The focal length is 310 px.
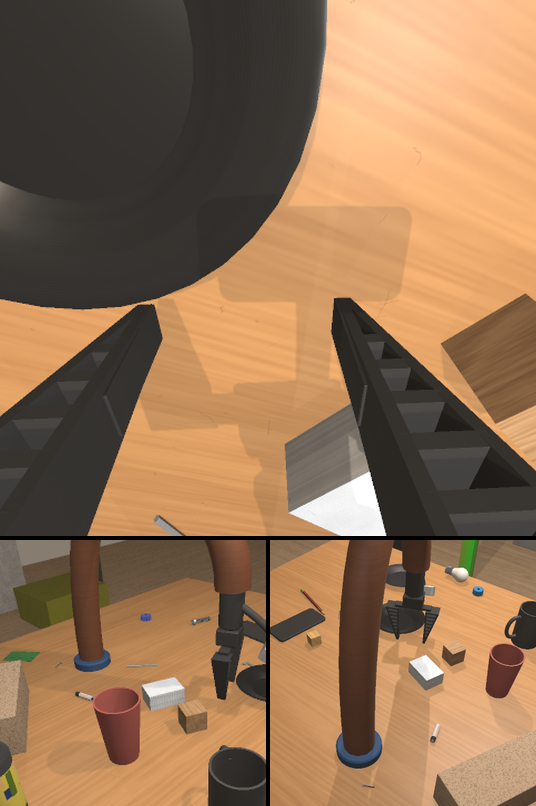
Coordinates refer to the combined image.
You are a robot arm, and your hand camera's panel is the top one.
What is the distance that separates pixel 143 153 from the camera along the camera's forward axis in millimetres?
95

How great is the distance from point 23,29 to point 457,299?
16.6 cm

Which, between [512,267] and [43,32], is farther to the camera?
[512,267]

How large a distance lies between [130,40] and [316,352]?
128 mm

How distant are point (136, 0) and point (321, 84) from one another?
0.051 meters

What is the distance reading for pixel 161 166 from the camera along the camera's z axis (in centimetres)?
9.7

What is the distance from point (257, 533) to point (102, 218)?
255 mm

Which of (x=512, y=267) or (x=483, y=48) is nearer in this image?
(x=483, y=48)

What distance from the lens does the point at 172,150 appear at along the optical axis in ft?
0.311

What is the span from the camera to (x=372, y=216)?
0.361ft

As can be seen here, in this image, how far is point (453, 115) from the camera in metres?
0.094

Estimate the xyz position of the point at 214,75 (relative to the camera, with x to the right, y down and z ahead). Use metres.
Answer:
(-0.014, -0.050, 0.083)

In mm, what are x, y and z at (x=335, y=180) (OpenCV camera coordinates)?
(23, -29, 104)

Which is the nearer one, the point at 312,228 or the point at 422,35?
the point at 422,35

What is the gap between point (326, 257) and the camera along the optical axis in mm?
118

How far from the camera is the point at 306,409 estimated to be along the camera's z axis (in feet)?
0.535

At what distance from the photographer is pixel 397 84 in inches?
3.54
